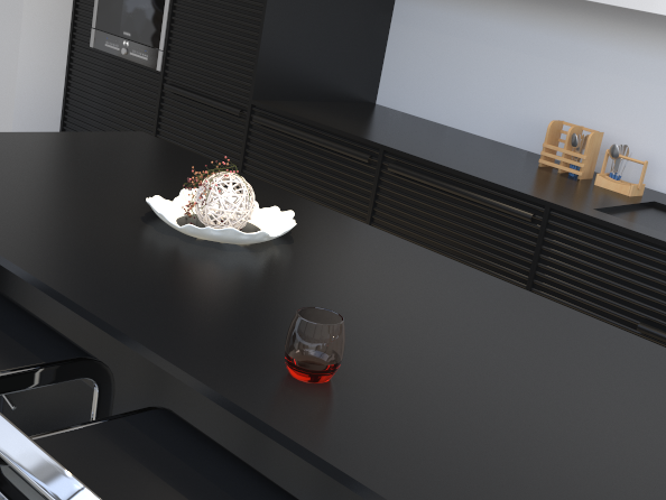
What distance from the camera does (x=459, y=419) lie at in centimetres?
156

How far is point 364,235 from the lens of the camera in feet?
8.19

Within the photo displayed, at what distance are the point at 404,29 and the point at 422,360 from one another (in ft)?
10.4

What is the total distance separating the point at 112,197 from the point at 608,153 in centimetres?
209

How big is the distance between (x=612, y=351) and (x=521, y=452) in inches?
23.0

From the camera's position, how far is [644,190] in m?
3.86

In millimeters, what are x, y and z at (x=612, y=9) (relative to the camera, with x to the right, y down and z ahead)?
(1128, -970, 3960)

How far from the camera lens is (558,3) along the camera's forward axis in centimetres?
412

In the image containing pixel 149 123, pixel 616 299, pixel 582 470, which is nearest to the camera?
pixel 582 470

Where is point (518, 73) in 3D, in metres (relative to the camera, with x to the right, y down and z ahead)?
(0.81, -0.77, 4.29)

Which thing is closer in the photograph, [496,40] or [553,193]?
[553,193]

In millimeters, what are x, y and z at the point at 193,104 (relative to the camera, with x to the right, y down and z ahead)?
(-635, -662, 4545)

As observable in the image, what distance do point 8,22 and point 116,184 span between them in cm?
286

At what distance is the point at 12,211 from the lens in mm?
2188

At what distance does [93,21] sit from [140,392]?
3.24m

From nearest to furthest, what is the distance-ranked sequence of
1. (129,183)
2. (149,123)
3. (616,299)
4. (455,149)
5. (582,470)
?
(582,470), (129,183), (616,299), (455,149), (149,123)

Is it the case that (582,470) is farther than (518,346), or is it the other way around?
(518,346)

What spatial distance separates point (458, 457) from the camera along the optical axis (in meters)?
1.44

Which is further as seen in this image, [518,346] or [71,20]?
[71,20]

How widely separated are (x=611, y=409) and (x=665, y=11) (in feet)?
7.20

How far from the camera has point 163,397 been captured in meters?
2.14

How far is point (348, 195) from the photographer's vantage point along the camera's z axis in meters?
3.95

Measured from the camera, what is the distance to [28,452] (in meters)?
1.27
